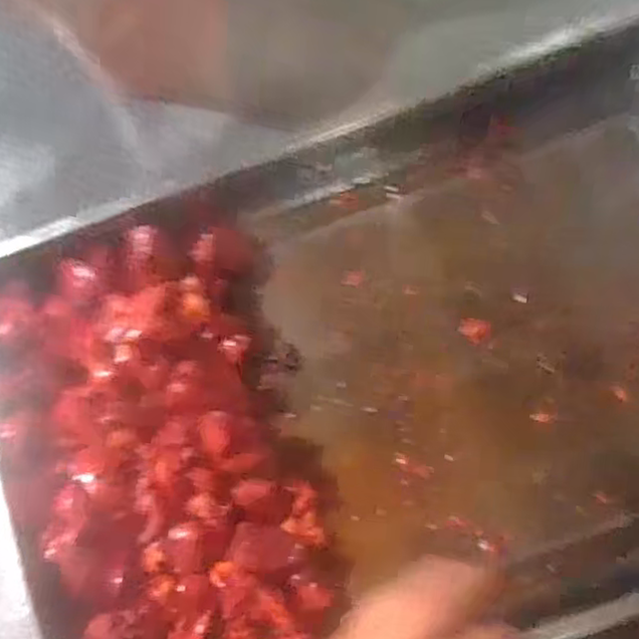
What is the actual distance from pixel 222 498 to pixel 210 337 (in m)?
0.120

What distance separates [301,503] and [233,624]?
98 mm

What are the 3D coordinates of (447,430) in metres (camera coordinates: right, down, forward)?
(0.097, 0.085, 0.486)

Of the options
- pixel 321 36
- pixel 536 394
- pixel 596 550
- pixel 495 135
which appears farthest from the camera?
pixel 321 36

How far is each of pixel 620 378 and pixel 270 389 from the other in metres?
0.259

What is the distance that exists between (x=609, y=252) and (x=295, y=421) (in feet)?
0.881

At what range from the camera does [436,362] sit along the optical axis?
1.654 ft

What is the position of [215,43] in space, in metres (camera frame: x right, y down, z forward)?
(-0.077, -0.206, 0.606)

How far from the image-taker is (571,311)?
0.504 metres

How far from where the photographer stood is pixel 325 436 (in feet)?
1.637

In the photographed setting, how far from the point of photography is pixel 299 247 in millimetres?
542

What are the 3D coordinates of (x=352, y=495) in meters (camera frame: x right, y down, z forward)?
(0.026, 0.133, 0.481)

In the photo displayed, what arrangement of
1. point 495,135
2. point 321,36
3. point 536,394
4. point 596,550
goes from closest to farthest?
point 596,550 → point 536,394 → point 495,135 → point 321,36

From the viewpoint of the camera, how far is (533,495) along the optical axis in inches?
18.07

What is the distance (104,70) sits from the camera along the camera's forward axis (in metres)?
0.600

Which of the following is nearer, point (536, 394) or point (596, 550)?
point (596, 550)

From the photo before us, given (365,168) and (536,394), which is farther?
(365,168)

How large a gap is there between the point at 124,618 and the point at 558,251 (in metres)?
0.419

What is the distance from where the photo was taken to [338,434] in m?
0.499

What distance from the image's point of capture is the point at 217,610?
0.450 metres

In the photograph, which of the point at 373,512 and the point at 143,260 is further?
the point at 143,260

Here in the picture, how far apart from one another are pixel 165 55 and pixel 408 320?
11.33 inches

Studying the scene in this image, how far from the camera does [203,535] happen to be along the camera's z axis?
0.458m
